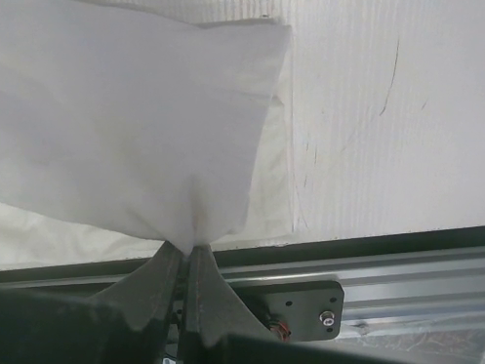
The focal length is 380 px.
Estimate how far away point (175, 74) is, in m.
0.27
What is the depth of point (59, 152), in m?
0.29
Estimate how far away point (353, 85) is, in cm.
26.9
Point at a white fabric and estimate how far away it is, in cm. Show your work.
Position in the image: (113, 118)
Edges: (55, 217), (83, 3)
Apparent span = √((83 − 55)² + (217 − 3)²) = 216 px
True span ≈ 16.9 cm
Distance from the camera = focal length × true span ÷ apparent span = 380 × 16.9 ÷ 216 = 29.7 cm
